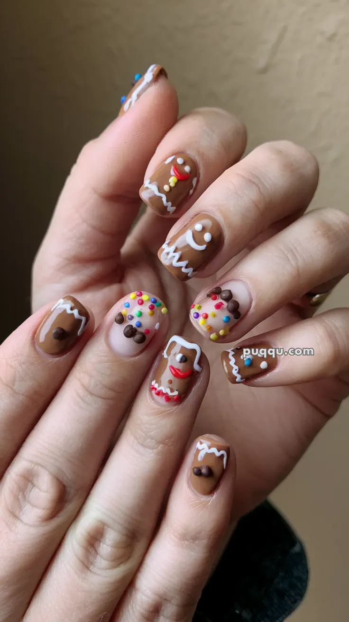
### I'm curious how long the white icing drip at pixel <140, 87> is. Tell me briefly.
It's about 14 mm long.

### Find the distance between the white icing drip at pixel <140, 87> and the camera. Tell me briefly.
I'd say 157 mm.

